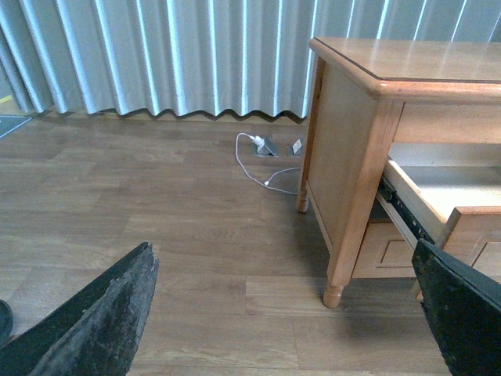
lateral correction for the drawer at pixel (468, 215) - right
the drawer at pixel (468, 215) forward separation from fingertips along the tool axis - 189 mm
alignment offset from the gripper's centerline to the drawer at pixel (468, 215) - right 218 mm, down 116 mm
